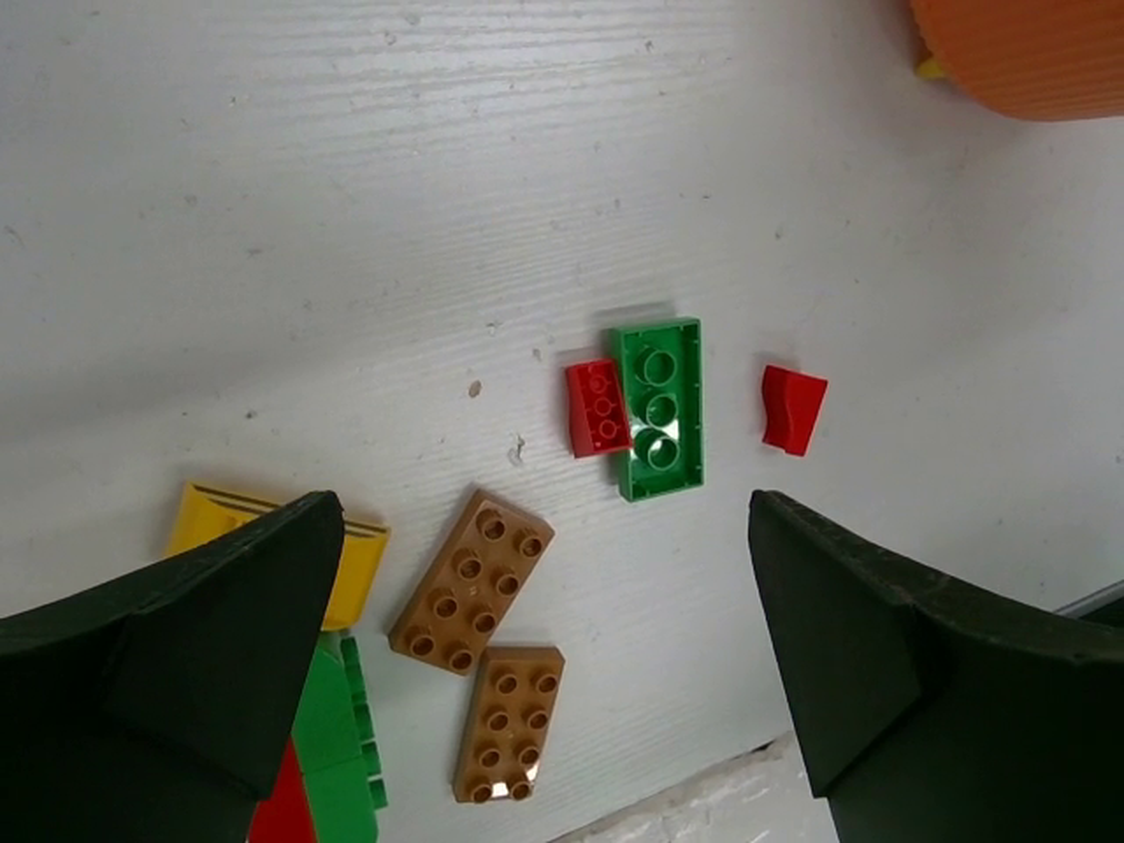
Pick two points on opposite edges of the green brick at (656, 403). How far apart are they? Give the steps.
True size ≈ 6.3 cm
Endpoints: (654, 326), (660, 494)
Apparent size = √((660 − 654)² + (494 − 326)²) = 168 px
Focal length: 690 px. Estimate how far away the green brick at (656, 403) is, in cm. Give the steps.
Distance from the camera = focal length × true size / apparent size = 690 × 6.3 / 168 = 25.9 cm
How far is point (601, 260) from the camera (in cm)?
23.7
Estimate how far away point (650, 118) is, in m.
0.23
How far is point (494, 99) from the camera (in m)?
0.21
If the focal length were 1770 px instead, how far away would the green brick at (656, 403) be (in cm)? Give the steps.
Distance from the camera = focal length × true size / apparent size = 1770 × 6.3 / 168 = 66.4 cm
